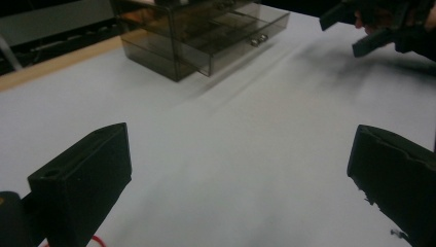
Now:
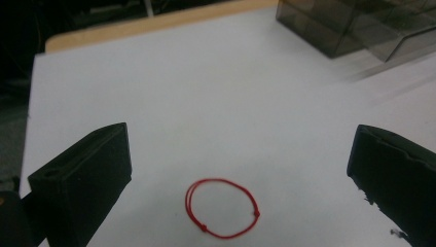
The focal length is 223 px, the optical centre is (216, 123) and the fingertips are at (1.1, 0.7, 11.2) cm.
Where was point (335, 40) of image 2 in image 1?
[173, 67]
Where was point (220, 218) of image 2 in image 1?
out of view
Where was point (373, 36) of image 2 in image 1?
[197, 58]
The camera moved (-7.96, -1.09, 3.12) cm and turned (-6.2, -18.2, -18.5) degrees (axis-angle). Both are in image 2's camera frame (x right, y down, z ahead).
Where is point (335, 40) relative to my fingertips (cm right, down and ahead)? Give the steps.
Same point in image 1: (173, 67)
Lens distortion: small
Corrected for the turn = (173, 67) rotated by (6.2, 18.2, 18.5) degrees = (268, 41)
Parallax in x = 268 - 335 = -67 px
Pixels from centre = 268 - 216 = 52 px
Depth = (focal length × move right - pixels from centre × move ahead) / parallax = (223 × (-7.96) - 52 × 3.12) / (-67) = (-1775.08 - 162.24) / (-67) = -1937.32 / (-67) = 28.9 cm
Right of the camera = (x - centre x) × depth / focal length = (335 - 216) × 28.9 / 223 = 15.4 cm
Down from the camera = (y - centre y) × depth / focal length = (40 - 123) × 28.9 / 223 = -10.8 cm
From the fingertips = (right, down, depth) - fingertips = (15.4, -10.8, 28.9) - (1.1, 0.7, 11.2) = (14.3, -11.5, 17.7) cm
Would the fingertips close on that exact spot? no
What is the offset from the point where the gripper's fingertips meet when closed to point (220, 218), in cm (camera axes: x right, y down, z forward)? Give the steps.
Same point in image 1: out of view, so can't triangulate
Depth by eye ≈ 16.8 cm
Right of the camera = (x - centre x) × depth / focal length = (220 - 216) × 16.8 / 223 = 0.3 cm
Down from the camera = (y - centre y) × depth / focal length = (218 - 123) × 16.8 / 223 = 7.2 cm
From the fingertips = (right, down, depth) - fingertips = (0.3, 7.2, 16.8) - (1.1, 0.7, 11.2) = (-0.8, 6.5, 5.6) cm
Would the fingertips close on that exact spot? no
